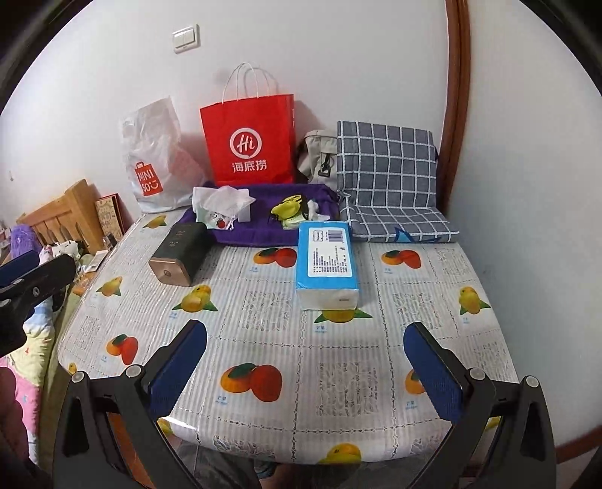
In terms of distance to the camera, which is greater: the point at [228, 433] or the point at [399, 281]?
the point at [399, 281]
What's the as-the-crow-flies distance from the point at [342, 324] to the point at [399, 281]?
roughly 139 millimetres
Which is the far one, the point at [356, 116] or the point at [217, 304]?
the point at [356, 116]
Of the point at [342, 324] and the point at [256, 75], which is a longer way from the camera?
the point at [256, 75]
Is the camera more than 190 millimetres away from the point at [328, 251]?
yep
